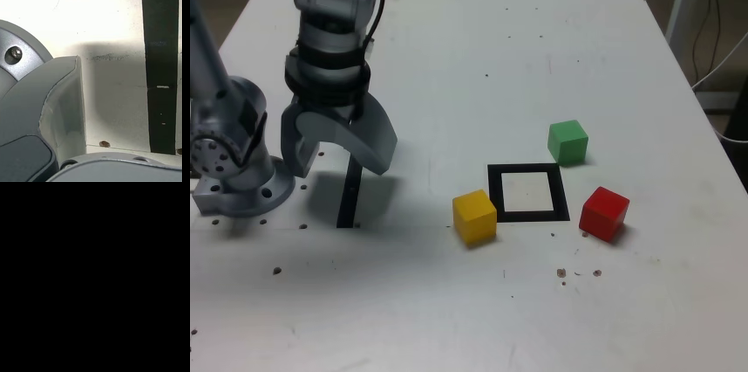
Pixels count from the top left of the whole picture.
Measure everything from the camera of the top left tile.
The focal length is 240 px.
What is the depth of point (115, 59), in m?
0.165
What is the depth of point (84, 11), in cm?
15.2
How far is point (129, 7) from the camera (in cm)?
14.2
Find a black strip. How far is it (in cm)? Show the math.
Location: (162, 56)
Endpoints: (145, 54), (178, 55)
Span in the image = √((178 − 145)² + (55 − 54)²) = 33 px
Real span ≈ 2.0 cm
Distance from the camera = focal length × real span / span in the image = 240 × 2.0 / 33 = 14.5 cm
